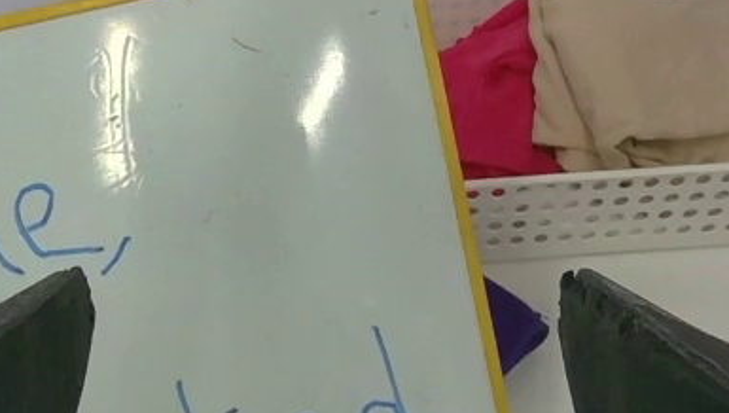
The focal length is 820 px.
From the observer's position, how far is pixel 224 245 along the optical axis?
1.151 ft

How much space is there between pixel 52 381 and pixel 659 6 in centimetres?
50.8

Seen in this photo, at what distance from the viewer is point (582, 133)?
0.50m

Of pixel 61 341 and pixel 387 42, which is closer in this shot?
pixel 61 341

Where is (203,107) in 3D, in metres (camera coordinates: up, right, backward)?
(0.042, -0.068, -0.340)

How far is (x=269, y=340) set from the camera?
0.36 meters

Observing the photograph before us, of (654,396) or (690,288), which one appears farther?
(690,288)

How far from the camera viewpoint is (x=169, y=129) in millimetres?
339

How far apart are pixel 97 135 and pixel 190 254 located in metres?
0.06

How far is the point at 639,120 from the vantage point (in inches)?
18.62

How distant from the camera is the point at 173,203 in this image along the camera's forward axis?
344mm

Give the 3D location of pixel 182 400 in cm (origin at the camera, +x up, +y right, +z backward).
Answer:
(-8.5, -8.0, -35.8)

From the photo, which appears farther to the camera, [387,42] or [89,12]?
[387,42]

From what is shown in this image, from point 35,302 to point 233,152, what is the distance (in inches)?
8.94

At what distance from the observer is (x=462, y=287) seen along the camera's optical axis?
1.228 feet

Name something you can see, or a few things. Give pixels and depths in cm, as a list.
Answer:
- whiteboard (290, 192): 35.3 cm

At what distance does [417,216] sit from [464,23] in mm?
308

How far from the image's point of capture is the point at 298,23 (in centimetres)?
34.2
